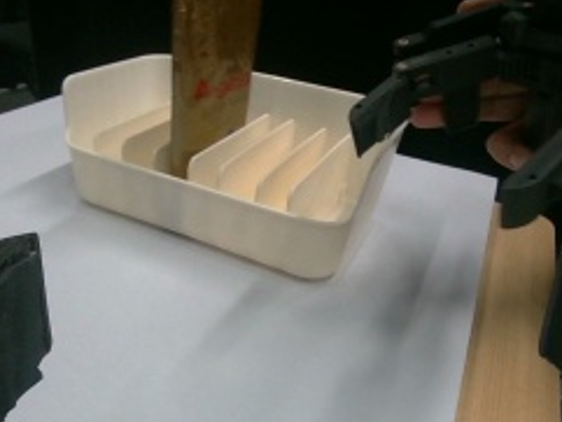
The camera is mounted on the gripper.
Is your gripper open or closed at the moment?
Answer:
It looks open.
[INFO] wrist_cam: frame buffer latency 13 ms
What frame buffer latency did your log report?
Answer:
The log reported a frame buffer latency of 13 ms.
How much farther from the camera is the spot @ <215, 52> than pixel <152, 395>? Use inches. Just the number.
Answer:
3.7
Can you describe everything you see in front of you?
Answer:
A cream tray with upright dividers sits on a pale surface, with a flat brown piece bearing a red mark standing in it. Dark mechanical parts reach in from the left and right, and some fingers of a person's hand show at the upper right. The background is dark, and a strip of light wood runs along the right side.
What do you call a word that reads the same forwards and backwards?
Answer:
A palindrome.
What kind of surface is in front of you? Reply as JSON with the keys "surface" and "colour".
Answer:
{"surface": "flat tabletop", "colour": "white"}
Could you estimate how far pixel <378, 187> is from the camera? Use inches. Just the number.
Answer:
14.8
